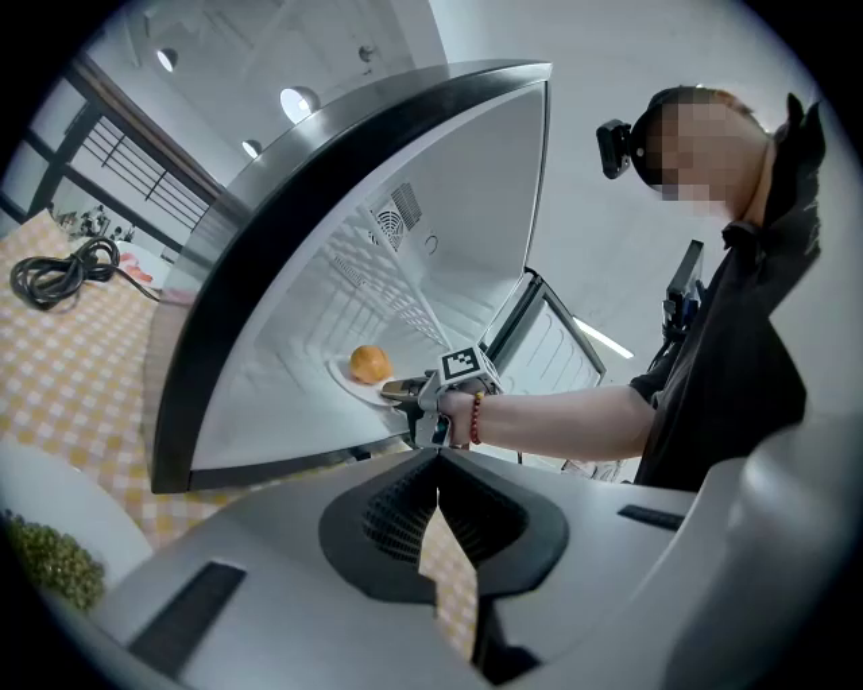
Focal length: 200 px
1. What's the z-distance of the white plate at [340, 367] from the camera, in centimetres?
I'd say 34.3 cm.
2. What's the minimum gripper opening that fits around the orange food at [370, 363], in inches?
2.7 in or so.
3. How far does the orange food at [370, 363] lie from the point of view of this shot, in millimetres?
Estimated at 340 mm.
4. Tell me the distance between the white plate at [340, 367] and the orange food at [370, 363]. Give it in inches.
They're about 2.3 in apart.
